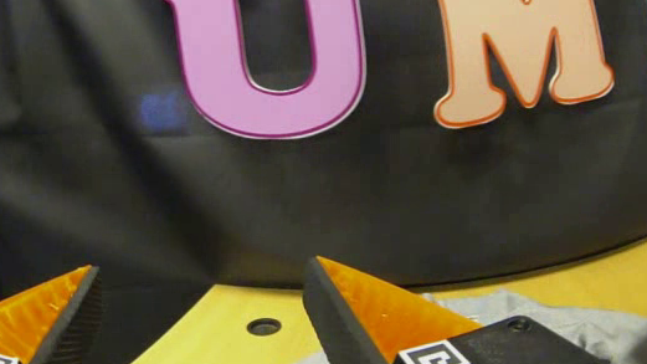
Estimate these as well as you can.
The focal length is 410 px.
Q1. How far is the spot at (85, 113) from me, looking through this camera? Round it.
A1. 0.54 m

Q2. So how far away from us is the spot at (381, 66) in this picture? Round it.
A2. 0.52 m

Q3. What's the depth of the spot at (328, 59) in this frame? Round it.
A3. 0.51 m

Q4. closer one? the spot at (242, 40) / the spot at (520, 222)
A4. the spot at (242, 40)

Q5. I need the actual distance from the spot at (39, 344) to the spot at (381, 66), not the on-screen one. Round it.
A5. 0.52 m

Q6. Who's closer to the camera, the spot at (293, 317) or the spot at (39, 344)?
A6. the spot at (39, 344)

